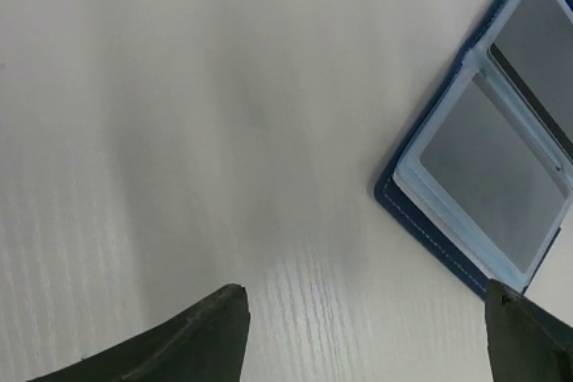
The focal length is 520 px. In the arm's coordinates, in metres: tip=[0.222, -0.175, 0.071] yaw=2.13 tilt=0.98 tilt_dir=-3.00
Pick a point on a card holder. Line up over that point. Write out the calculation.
Card holder: at (488, 170)
Where the gripper would land: (288, 279)
Gap right in the image ≈ 0.093 m
Gap up in the image ≈ 0.045 m
Image right, in the arm's axes = (cos(yaw), sin(yaw)) = (cos(2.13), sin(2.13)) = (-0.531, 0.848)
Image up, in the arm's axes = (-sin(yaw), cos(yaw)) = (-0.848, -0.531)
Move = gap right · image right + gap up · image up = 0.093 · (-0.531, 0.848) + 0.045 · (-0.848, -0.531) = (-0.088, 0.055) m
Target = tip + move = (0.222, -0.175) + (-0.088, 0.055) = (0.134, -0.120) m
Length of the move = √((-0.088)² + 0.055²) = 0.104 m
Lined up before the move (within 0.02 m)? 0.104 ≥ 0.02, so no
